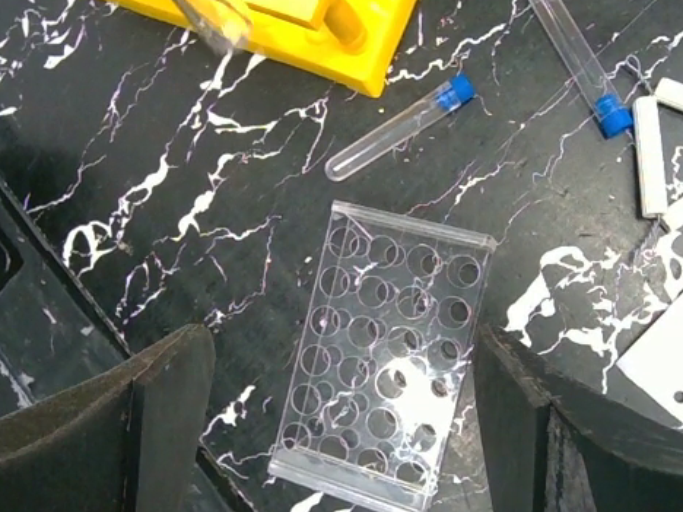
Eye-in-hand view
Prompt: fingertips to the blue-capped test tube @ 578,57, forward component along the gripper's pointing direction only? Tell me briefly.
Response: The blue-capped test tube @ 578,57: 180 mm.

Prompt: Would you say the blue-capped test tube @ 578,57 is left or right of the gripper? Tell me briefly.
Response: The blue-capped test tube @ 578,57? right.

